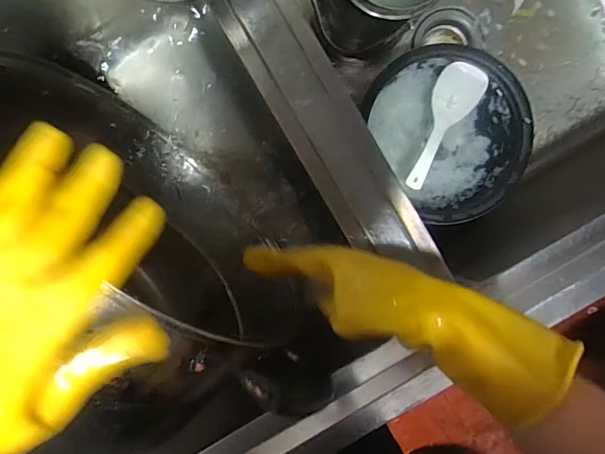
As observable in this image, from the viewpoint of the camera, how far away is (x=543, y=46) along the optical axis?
0.688m

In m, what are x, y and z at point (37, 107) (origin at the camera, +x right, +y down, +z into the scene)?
(-0.333, -0.151, 0.498)

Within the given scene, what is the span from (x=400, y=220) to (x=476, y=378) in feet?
0.560

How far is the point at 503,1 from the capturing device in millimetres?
682

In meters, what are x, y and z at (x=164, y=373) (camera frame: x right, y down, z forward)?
(-0.104, 0.110, 0.307)

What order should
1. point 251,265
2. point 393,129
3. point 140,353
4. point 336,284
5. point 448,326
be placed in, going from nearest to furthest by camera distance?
point 140,353, point 448,326, point 336,284, point 251,265, point 393,129

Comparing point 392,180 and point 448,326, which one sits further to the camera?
point 392,180

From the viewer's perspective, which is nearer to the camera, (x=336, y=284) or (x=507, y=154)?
(x=336, y=284)

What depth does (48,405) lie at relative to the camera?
8.36 inches

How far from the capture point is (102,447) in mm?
349

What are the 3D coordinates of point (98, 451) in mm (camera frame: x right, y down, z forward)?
(-177, 195, 348)

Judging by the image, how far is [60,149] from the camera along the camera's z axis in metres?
0.232

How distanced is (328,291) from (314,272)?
0.074ft

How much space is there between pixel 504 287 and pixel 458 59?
310 millimetres

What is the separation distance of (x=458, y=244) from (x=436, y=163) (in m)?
0.135

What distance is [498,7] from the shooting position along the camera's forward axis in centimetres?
68.1

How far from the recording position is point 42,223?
8.61 inches

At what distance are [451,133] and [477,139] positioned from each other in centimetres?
4.4

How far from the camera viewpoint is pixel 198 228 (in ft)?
1.932

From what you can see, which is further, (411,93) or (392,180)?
(411,93)

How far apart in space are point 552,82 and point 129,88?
650 millimetres

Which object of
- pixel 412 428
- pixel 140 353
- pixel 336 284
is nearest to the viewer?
pixel 140 353

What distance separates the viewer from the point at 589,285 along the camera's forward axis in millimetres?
450
